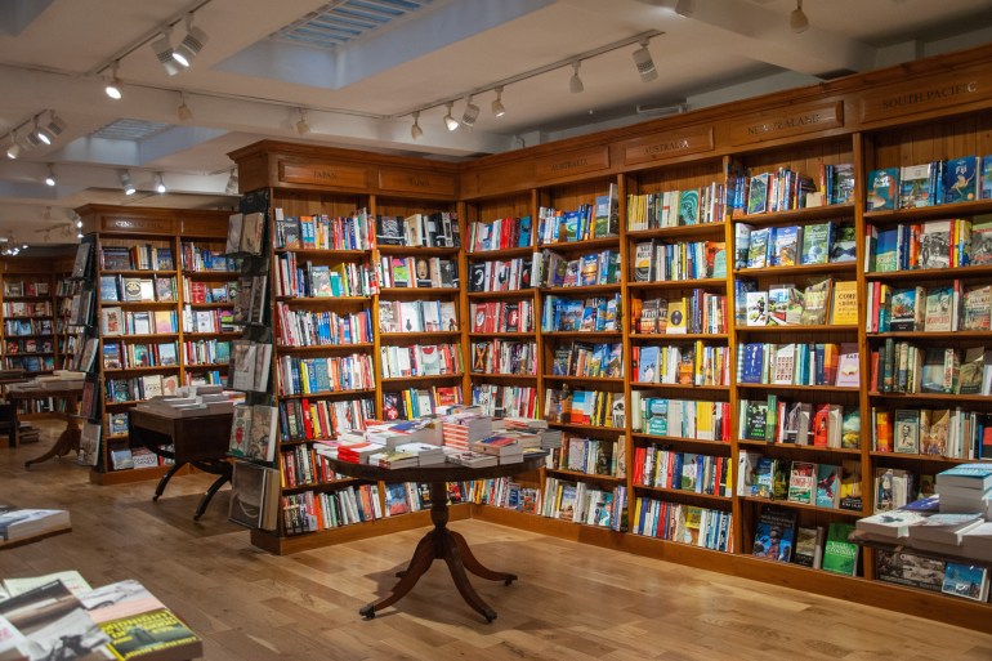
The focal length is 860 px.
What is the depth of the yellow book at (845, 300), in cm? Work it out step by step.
Endpoints: (844, 281), (844, 325)
Real size ≈ 24.7 cm
Size in the image = 325 − 281 = 44 px
Depth = focal length × real size ÷ size in the image = 860 × 24.7 ÷ 44 = 482.8 cm
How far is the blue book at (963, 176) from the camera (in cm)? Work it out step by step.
Endpoints: (961, 157), (961, 202)
Real size ≈ 22.7 cm
Size in the image = 202 − 157 = 45 px
Depth = focal length × real size ÷ size in the image = 860 × 22.7 ÷ 45 = 433.8 cm
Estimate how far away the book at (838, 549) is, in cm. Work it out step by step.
Endpoints: (841, 522), (841, 574)
Real size ≈ 29.2 cm
Size in the image = 574 − 522 = 52 px
Depth = focal length × real size ÷ size in the image = 860 × 29.2 ÷ 52 = 482.9 cm
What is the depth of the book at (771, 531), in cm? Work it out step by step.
Endpoints: (780, 507), (770, 559)
Real size ≈ 31.8 cm
Size in the image = √((780 − 770)² + (559 − 507)²) = 53 px
Depth = focal length × real size ÷ size in the image = 860 × 31.8 ÷ 53 = 516.0 cm
